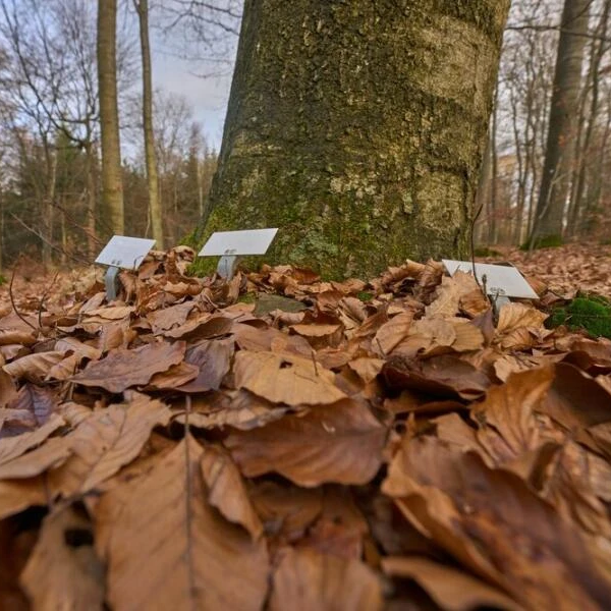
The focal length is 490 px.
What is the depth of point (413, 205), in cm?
58.6
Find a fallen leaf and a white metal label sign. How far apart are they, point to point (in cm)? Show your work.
Fallen leaf: pixel (315, 446), depth ≈ 25.7 cm
White metal label sign: pixel (496, 278), depth ≈ 49.4 cm
Gap in the image plane ≈ 23.1 cm
Depth gap = 49.4 − 25.7 = 23.7 cm
Distance = √(gap in the image plane² + depth gap²) = √(23.1² + 23.7²) = 33.1 cm
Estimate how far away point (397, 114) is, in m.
0.57
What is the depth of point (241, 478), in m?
0.25
